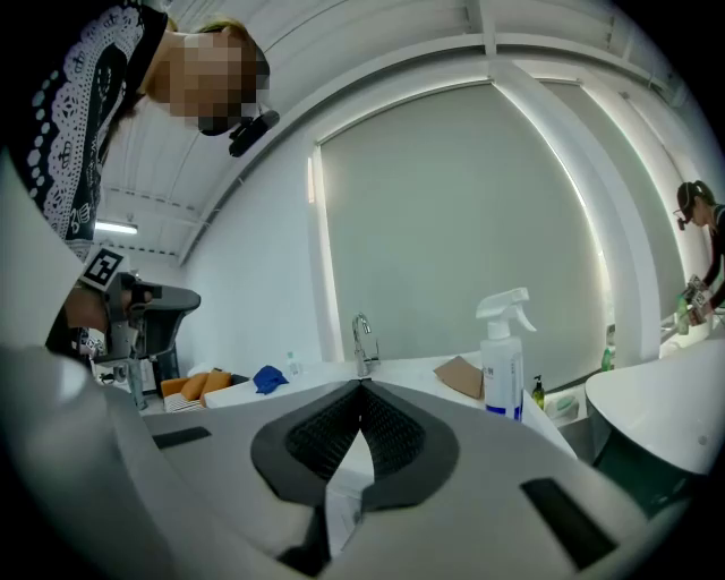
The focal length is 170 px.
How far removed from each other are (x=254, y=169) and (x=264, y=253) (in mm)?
1208

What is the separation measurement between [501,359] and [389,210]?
938 millimetres

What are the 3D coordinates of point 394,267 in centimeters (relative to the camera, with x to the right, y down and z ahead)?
(17.2, -14.7, 89.1)

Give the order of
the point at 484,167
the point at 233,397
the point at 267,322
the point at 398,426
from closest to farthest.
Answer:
the point at 398,426 → the point at 233,397 → the point at 484,167 → the point at 267,322

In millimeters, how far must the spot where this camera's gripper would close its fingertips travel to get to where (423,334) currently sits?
786

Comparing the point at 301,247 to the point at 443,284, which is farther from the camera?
the point at 301,247

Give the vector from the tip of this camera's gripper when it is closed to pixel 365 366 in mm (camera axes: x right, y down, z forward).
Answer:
(18, 241, 561)

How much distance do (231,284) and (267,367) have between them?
1.114 metres

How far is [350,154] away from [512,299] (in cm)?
141.9

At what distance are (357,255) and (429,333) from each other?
0.595 metres

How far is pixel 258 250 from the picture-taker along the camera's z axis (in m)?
1.188

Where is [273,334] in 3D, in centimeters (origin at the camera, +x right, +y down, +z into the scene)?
(-59.5, 26.4, 104.1)

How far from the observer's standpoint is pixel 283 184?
3.705 feet

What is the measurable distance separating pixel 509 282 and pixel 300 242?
1.146 metres

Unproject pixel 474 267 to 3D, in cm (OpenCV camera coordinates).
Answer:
(53.6, -13.2, 72.5)

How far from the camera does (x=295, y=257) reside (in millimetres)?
985

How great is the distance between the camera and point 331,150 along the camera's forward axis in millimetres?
1153

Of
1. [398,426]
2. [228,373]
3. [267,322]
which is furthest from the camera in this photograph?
[228,373]

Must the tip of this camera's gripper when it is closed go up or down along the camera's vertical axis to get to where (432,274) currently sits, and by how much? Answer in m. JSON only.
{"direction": "up", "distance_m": 0.156}

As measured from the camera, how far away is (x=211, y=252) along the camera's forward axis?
5.802 feet

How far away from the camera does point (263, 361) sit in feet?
3.576

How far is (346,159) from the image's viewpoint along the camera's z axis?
1079 mm

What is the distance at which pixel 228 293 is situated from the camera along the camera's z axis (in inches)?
55.31

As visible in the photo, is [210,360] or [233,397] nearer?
[233,397]

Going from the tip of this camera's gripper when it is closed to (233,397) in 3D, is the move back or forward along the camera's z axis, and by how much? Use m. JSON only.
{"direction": "forward", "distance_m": 0.416}

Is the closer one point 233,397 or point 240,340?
point 233,397

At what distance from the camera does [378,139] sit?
0.967 meters
